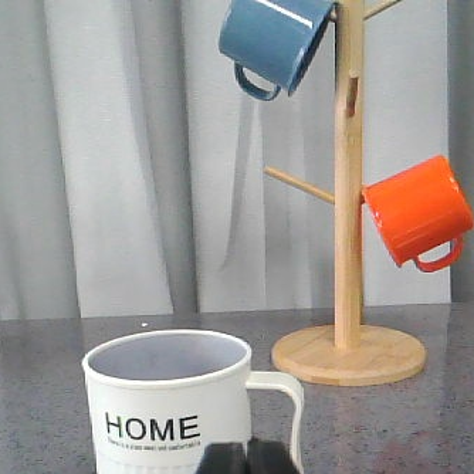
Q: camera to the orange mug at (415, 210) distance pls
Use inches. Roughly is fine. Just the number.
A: 22
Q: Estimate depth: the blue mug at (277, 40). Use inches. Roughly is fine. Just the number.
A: 21
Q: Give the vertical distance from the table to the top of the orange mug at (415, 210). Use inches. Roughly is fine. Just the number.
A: 6
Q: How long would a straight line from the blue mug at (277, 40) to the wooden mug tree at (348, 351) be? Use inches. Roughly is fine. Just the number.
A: 10
